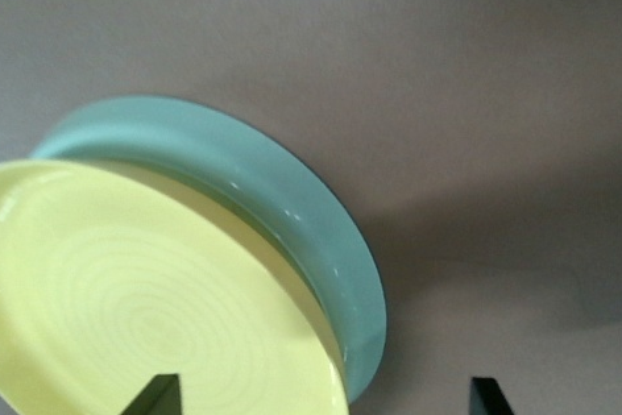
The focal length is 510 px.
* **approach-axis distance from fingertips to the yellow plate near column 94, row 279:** 6 centimetres.
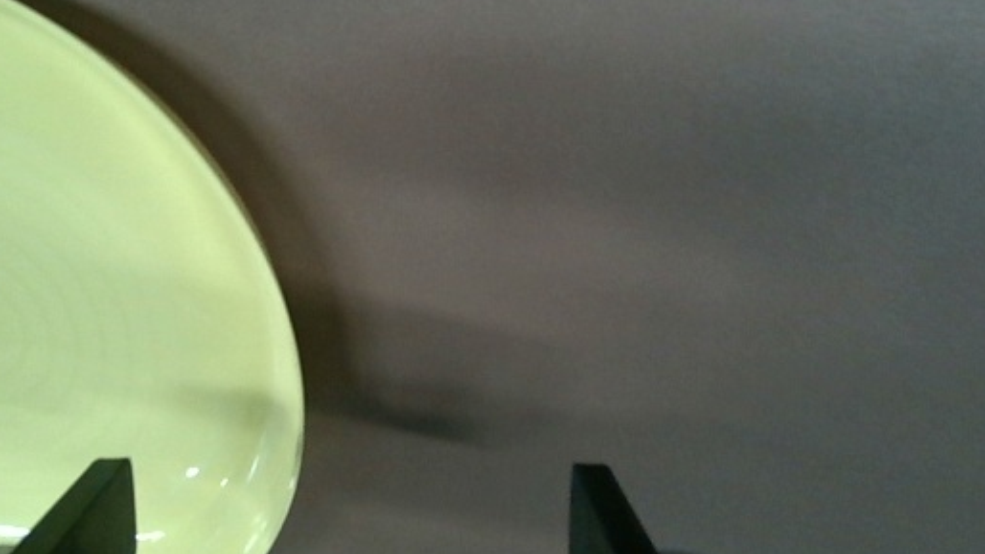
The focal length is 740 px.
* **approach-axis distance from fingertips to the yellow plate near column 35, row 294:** 2 centimetres.
